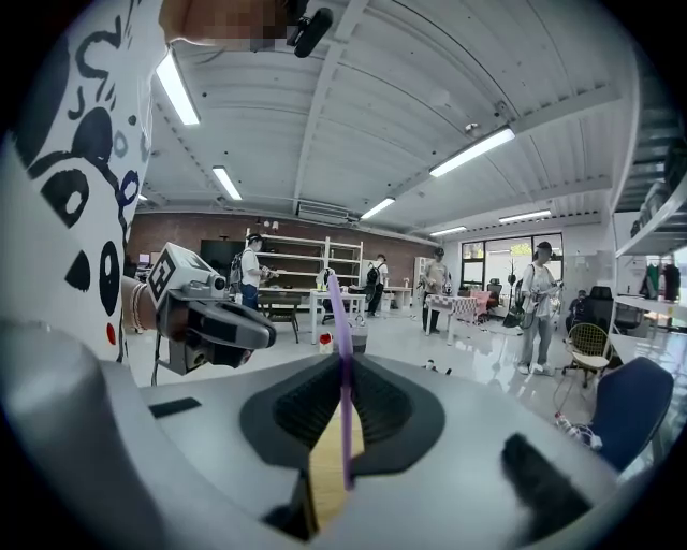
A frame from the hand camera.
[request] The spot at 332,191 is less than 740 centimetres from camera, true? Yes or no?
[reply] yes
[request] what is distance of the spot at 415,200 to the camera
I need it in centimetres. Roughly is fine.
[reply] Close to 352 centimetres.
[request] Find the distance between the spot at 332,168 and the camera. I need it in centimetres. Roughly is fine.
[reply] Looks like 264 centimetres.
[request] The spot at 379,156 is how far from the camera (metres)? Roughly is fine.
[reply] Approximately 2.24 metres.
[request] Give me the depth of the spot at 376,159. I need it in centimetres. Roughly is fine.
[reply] It's 232 centimetres away.
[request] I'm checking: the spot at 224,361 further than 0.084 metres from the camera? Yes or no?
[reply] yes
